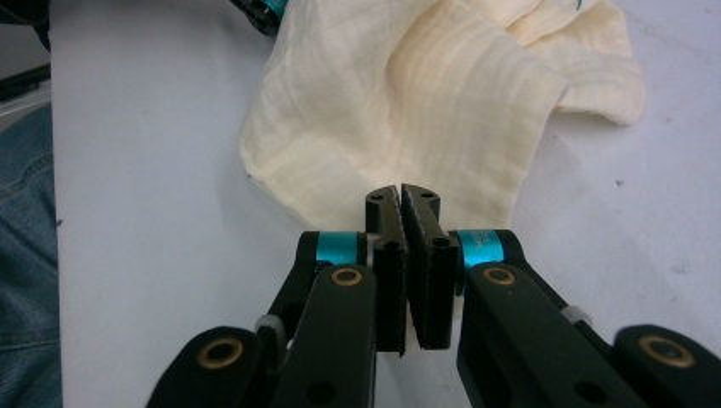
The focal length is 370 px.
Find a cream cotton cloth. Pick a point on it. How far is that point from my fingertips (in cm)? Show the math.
Where the fingertips would meet: at (389, 225), depth ~ 11.2 cm
Cream cotton cloth: at (414, 89), depth ~ 13.6 cm
Forward = object depth - fingertip depth = 13.6 - 11.2 = 2.4 cm
Right of the fingertips ~ 1.1 cm
Down from the fingertips ~ -4.9 cm
Distance = sqrt(forward**2 + right**2 + down**2) = sqrt(2.4**2 + 1.1**2 + (-4.9)**2) = 5.6 cm
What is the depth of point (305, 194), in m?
0.118
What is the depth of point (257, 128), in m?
0.122
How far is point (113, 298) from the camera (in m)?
0.131
